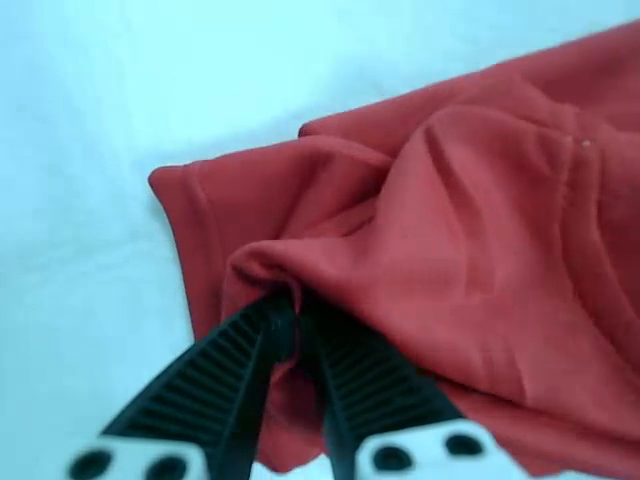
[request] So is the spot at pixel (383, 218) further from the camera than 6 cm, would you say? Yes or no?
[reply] Yes.
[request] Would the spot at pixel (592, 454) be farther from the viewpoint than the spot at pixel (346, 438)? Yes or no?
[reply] Yes.
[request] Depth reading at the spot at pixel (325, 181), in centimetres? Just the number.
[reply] 13.4
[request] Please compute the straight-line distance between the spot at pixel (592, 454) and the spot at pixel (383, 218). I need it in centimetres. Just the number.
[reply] 9.2
